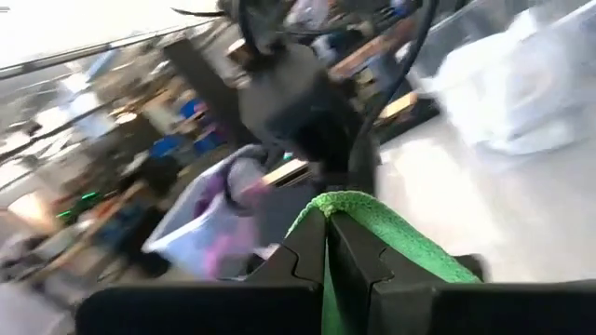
Depth-wise, the point at <193, 145> exceeds the point at <47, 203> by 97 cm.
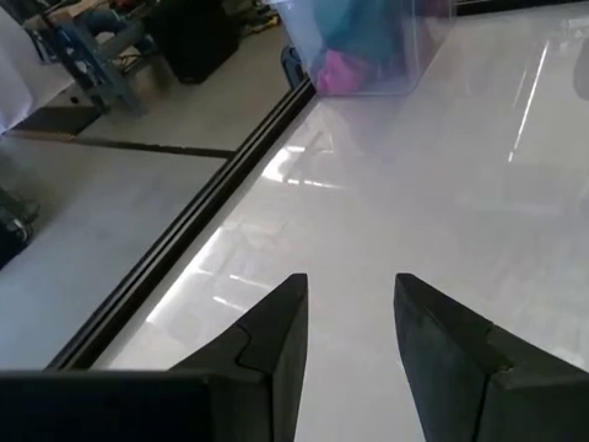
Depth-wise, the point at <441, 57> exceeds the point at <279, 262> by 15 cm.
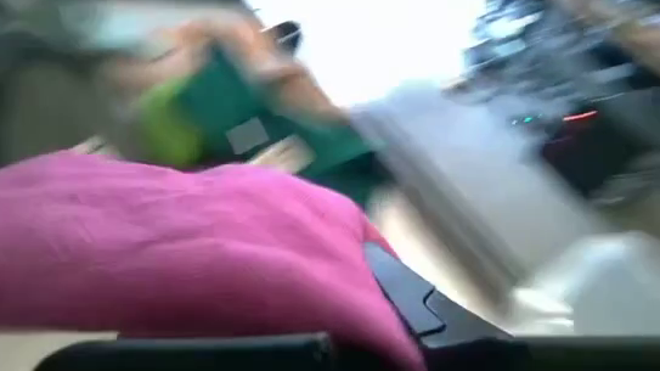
Depth-wise, the point at <201, 37> exceeds the point at <354, 268> by 48 cm.
